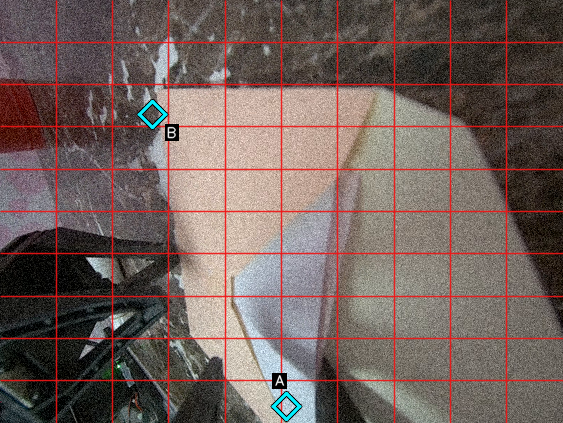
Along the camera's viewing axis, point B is 12.8 centimeters out.
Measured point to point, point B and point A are 15.7 centimeters apart.
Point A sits 11.6 centimeters from the camera.
